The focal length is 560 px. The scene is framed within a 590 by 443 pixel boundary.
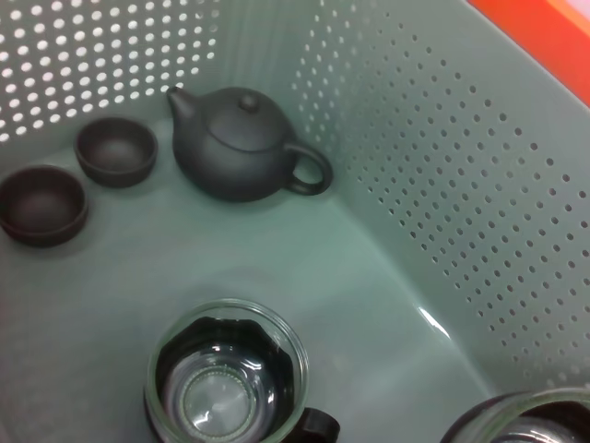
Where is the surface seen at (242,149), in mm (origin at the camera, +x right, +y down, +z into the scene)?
(-35, -46, 341)

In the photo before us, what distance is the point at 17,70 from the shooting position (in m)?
0.287

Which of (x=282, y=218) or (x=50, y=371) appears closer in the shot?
(x=50, y=371)

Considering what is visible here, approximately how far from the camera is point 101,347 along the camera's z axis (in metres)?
0.296

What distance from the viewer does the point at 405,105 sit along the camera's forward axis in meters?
0.311

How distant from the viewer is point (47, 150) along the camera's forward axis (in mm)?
339

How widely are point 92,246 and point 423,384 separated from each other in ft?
0.685

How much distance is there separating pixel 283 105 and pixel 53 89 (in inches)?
5.97

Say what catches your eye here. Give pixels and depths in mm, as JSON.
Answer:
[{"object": "dark teapot", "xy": [242, 142], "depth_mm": 341}, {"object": "bin", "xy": [369, 314], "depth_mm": 347}]

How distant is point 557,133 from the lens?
0.820 ft

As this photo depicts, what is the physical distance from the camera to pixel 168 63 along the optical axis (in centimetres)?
34.7

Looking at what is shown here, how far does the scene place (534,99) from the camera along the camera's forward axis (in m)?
0.251

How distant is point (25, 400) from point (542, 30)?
289mm

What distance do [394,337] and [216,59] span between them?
210 mm

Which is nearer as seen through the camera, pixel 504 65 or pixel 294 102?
pixel 504 65

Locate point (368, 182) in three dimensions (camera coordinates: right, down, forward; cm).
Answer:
(4.4, -2.7, 36.1)

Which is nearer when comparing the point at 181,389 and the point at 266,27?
the point at 181,389

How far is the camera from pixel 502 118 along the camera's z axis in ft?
0.887
